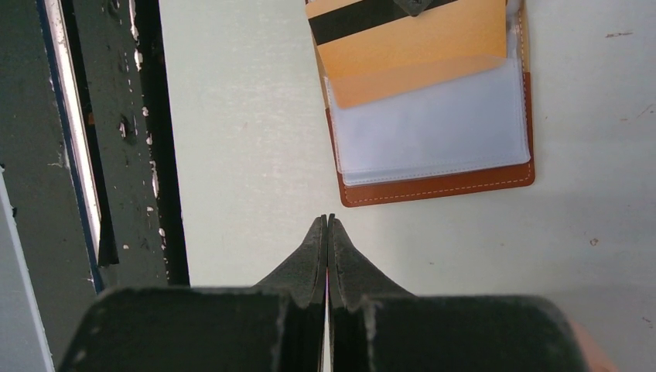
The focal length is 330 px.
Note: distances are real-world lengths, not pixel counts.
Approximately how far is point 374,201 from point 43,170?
0.225 meters

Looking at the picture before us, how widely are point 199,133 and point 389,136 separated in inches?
4.57

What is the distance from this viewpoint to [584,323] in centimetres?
19.3

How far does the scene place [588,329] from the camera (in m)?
0.194

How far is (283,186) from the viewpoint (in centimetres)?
20.4

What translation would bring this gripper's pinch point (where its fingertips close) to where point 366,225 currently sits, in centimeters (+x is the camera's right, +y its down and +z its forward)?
(2.3, 0.7, 5.2)

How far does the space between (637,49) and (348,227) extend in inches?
6.58

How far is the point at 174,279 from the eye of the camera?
0.780ft

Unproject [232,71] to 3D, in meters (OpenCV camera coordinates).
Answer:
(-0.057, -0.066, 0.191)

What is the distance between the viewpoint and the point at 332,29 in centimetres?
15.6

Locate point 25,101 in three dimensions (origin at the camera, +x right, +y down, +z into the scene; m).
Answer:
(-0.197, -0.054, 0.213)

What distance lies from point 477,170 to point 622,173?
72 millimetres

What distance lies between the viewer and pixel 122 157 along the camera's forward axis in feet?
0.712

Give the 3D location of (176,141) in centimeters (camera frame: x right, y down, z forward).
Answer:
(-9.7, -2.8, 20.9)

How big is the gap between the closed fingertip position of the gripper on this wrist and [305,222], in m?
0.061

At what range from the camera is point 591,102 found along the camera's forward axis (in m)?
0.163

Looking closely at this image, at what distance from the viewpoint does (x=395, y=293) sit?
73 mm

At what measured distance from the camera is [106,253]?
23.9 centimetres

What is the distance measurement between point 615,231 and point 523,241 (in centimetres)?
4.6

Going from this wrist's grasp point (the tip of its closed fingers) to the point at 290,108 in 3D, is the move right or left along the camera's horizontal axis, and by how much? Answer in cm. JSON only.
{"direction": "left", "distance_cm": 2.2}

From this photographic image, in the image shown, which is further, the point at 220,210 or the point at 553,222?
the point at 220,210

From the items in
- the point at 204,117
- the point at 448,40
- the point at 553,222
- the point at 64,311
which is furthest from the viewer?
the point at 64,311

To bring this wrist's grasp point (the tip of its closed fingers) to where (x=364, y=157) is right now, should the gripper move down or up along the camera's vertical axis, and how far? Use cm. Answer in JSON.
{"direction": "up", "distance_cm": 3.2}

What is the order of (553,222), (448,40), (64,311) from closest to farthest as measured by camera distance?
1. (448,40)
2. (553,222)
3. (64,311)

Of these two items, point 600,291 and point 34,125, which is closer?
point 600,291

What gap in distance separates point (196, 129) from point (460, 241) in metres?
0.172

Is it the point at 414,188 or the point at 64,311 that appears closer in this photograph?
the point at 414,188
